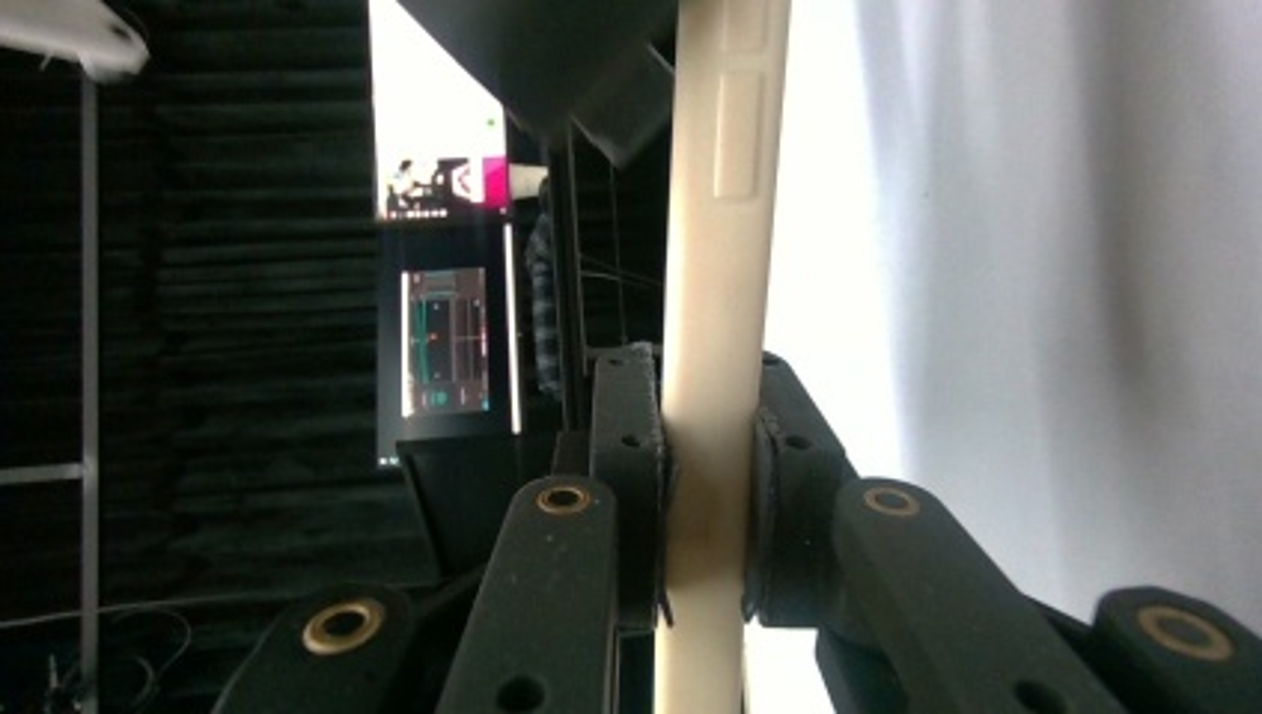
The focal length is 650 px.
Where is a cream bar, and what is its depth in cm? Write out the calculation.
Location: (721, 224)
Edges: (666, 354), (761, 359)
Size in the image = √((761 - 666)² + (359 - 354)²) = 95 px
Physical size ≈ 1.3 cm
Depth = focal length × physical size / size in the image = 650 × 1.3 / 95 = 8.9 cm
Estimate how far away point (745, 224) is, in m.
0.082
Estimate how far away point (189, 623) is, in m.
1.767
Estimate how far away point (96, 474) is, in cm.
177.3
